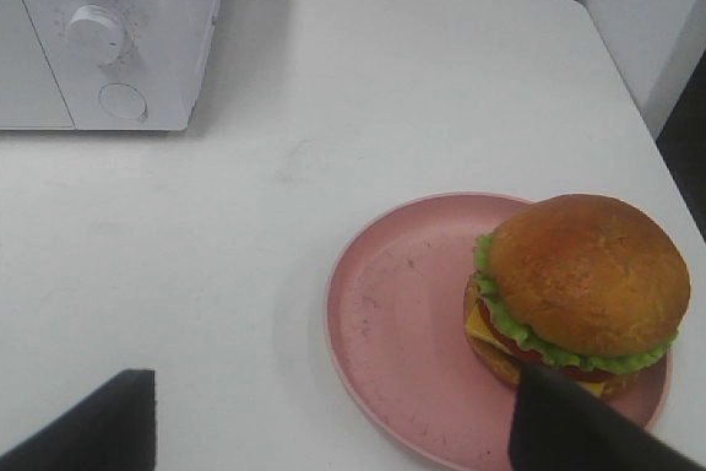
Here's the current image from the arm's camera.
Up or down in the image: which way must the pink plate located at (406, 362) move to reach the round button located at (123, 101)?
[1] down
[2] up
Answer: 2
Is the round button narrower than 3.1 inches or not?
[1] Yes
[2] No
Answer: 1
Look at the round button. Is the burger farther from the camera than that, or closer?
[1] closer
[2] farther
Answer: 1
